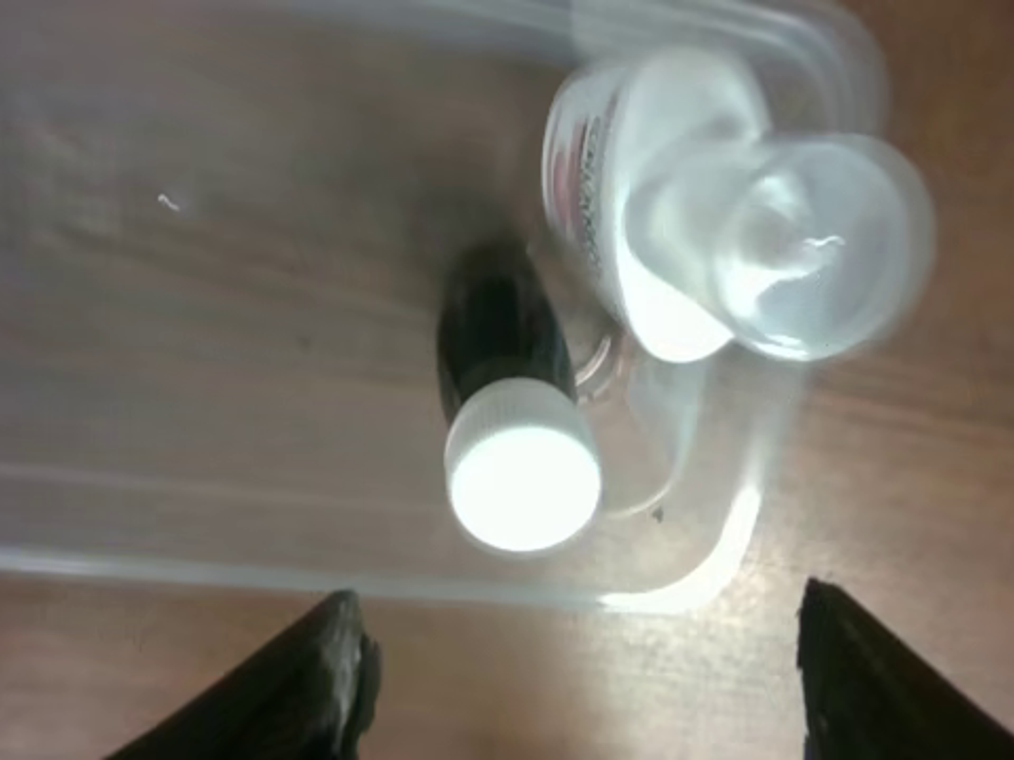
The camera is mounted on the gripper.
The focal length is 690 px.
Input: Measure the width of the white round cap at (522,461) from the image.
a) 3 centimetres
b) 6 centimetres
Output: a) 3 centimetres
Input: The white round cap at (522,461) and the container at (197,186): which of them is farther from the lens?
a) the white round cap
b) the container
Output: b) the container
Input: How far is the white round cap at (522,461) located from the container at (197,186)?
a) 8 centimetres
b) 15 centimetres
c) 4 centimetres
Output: b) 15 centimetres
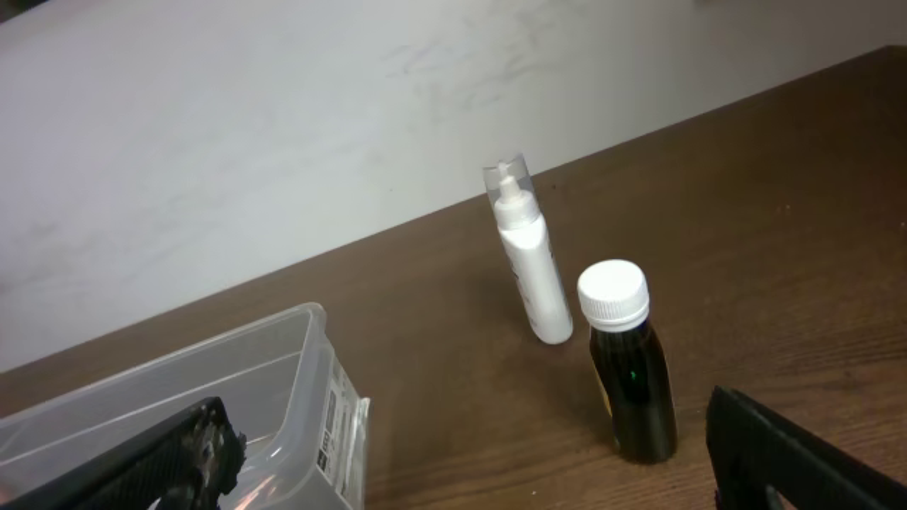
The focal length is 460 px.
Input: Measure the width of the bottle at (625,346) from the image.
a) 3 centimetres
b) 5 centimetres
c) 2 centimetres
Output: a) 3 centimetres
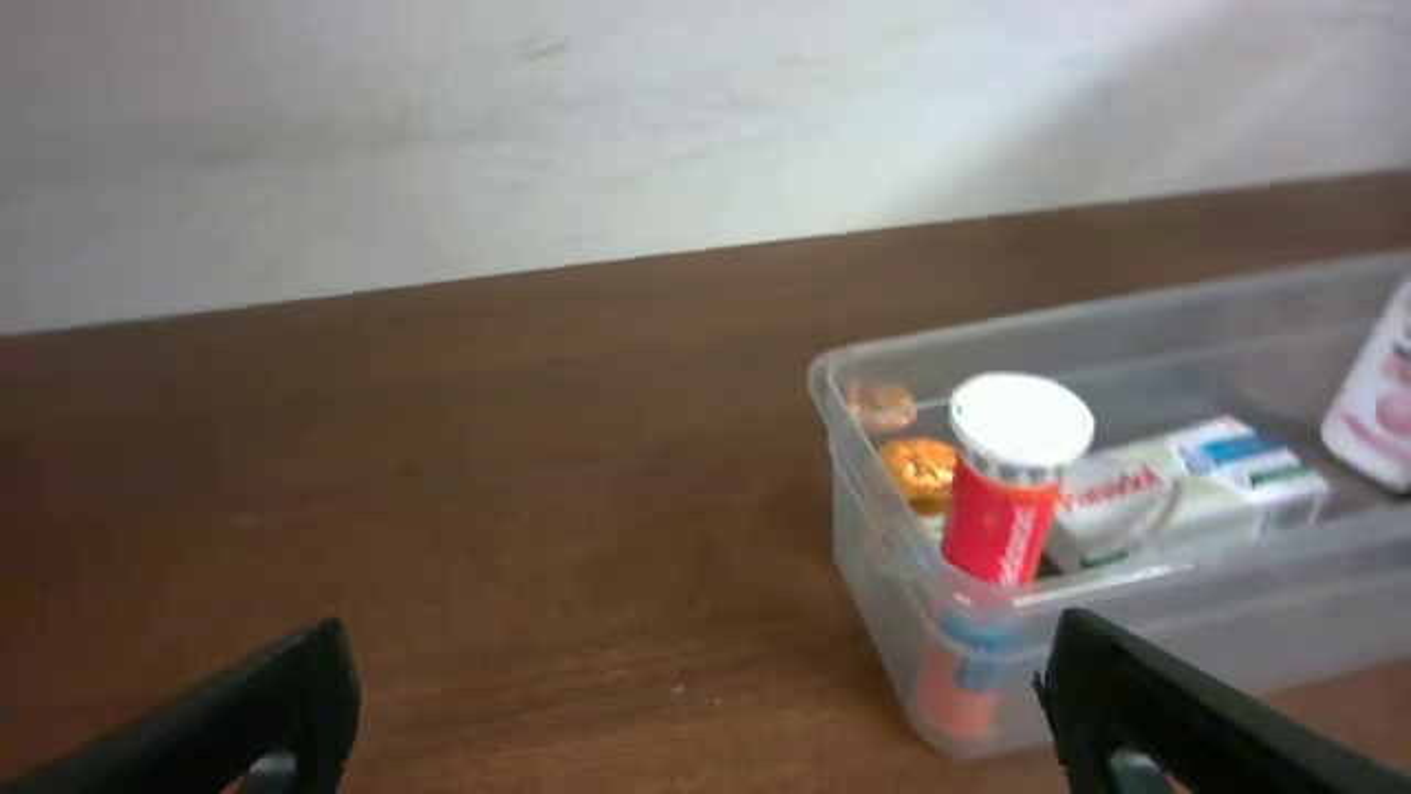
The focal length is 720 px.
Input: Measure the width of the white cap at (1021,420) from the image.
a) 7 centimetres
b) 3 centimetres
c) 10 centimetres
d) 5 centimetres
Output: b) 3 centimetres
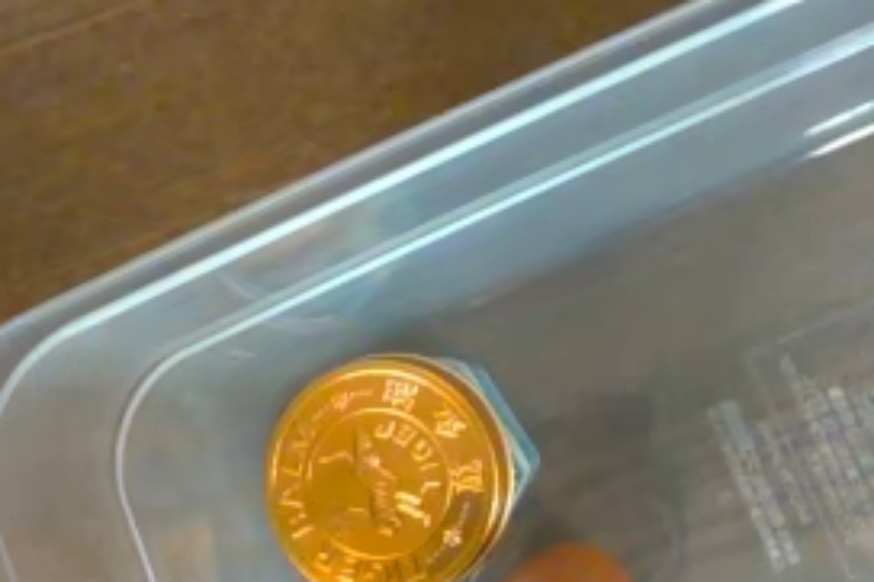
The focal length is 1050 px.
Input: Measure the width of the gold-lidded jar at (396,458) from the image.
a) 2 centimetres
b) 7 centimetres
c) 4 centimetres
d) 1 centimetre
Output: c) 4 centimetres
